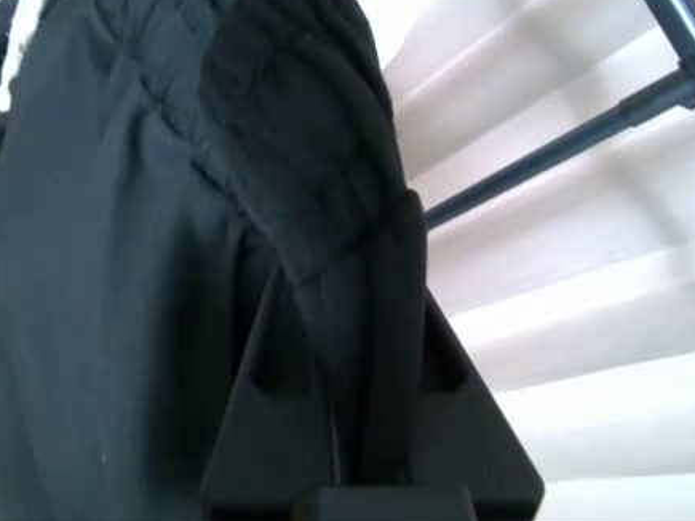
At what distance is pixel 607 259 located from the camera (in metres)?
0.72

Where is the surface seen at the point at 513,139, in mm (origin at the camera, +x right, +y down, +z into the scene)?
(214, -157, 687)

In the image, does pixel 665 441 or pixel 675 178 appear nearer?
pixel 675 178

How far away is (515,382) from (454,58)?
20.87 inches

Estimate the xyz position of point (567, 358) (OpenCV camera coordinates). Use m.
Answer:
(0.334, 0.149, 0.821)

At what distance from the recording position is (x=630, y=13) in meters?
0.57

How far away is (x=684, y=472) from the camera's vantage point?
79.7 centimetres

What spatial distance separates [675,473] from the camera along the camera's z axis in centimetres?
80.9

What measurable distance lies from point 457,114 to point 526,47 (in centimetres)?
11.9

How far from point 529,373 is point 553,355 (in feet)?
0.19

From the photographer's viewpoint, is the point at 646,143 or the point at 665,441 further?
the point at 665,441

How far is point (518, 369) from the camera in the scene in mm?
882

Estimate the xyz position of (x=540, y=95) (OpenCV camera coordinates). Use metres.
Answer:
(0.234, -0.202, 0.648)

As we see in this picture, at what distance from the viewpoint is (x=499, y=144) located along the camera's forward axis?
700 millimetres

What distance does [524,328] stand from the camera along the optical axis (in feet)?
2.74

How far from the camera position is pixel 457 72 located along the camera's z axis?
2.408 feet

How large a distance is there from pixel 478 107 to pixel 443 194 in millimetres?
132

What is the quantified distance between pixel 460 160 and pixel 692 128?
0.26m

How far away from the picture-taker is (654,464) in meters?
0.82

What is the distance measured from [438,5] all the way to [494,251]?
14.36 inches
